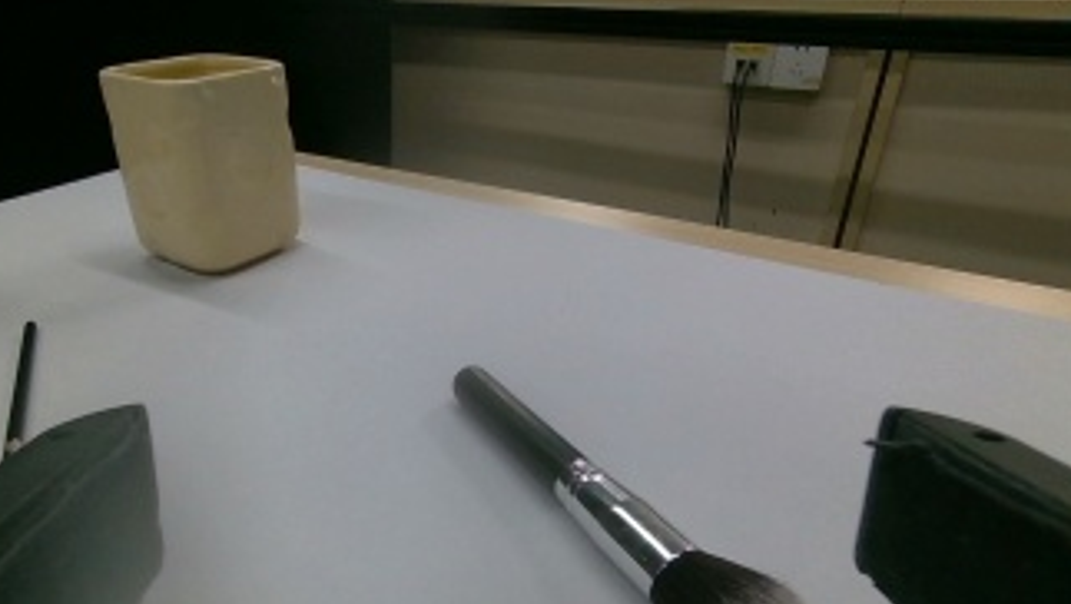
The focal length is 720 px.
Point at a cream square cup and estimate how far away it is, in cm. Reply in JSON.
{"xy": [203, 157], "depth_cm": 38.1}
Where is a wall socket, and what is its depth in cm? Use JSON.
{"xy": [770, 64], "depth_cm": 128.5}
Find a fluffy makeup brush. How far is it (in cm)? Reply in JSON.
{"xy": [634, 539], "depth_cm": 20.6}
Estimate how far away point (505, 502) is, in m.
0.24
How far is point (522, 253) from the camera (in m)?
0.44
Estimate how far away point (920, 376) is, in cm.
30.4
